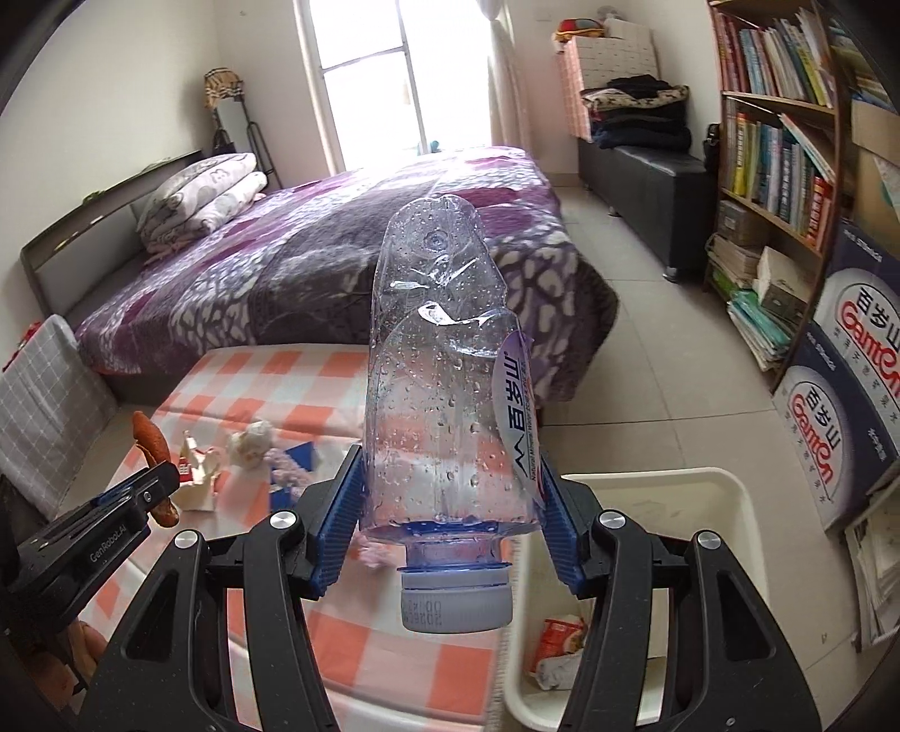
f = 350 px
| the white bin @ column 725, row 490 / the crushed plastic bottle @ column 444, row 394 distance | 32.3 cm |
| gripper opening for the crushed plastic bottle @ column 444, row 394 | 5.2 cm |
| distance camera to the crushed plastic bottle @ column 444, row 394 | 10.0 cm |
